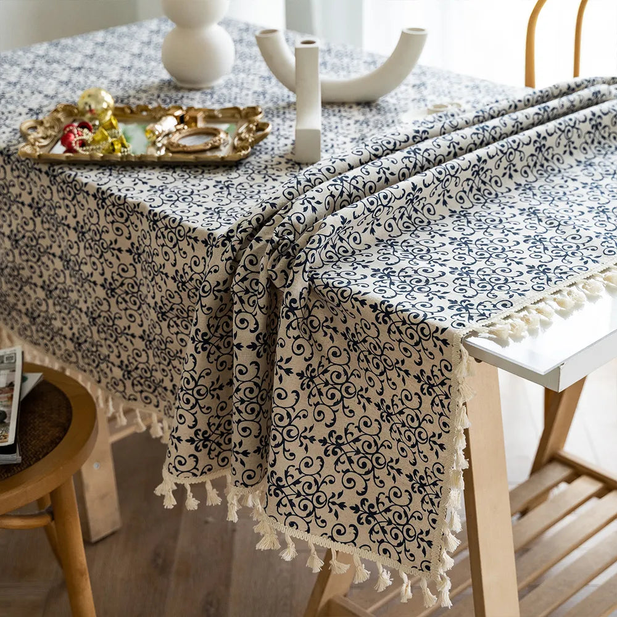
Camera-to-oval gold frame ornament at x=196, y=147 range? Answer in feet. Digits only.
6.3
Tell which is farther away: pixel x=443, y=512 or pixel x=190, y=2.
pixel x=190, y=2
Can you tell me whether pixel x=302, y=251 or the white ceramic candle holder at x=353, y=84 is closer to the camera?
pixel x=302, y=251
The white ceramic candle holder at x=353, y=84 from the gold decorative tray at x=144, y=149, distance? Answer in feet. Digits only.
1.2
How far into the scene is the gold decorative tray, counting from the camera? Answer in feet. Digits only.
6.4
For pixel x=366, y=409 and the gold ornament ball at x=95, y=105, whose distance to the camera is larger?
gold ornament ball at x=95, y=105
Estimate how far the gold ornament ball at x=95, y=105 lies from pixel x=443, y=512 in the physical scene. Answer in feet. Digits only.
2.8
